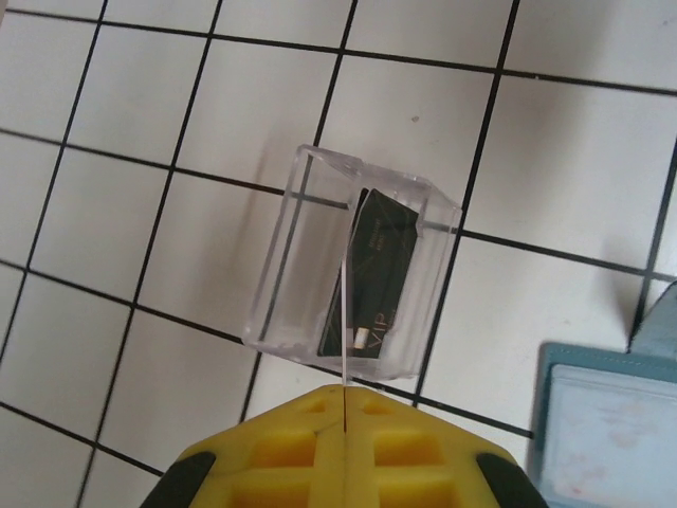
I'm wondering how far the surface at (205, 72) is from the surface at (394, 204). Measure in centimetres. 17.8
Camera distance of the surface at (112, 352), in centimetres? 29.1
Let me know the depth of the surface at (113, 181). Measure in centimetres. 30.5
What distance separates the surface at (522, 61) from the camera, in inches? 9.7
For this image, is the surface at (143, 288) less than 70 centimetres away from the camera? Yes.
